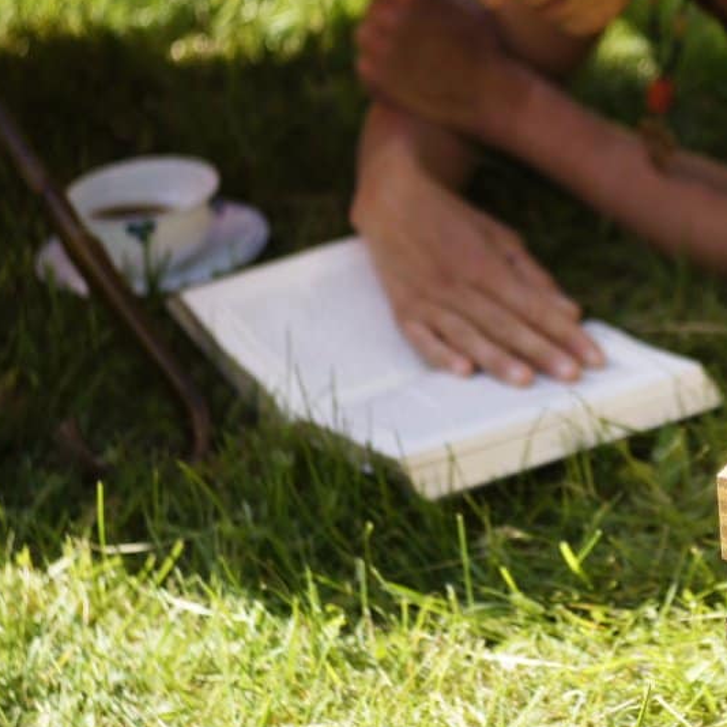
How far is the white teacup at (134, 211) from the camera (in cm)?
280.3
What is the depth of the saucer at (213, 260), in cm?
279.5
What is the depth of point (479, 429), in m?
2.560
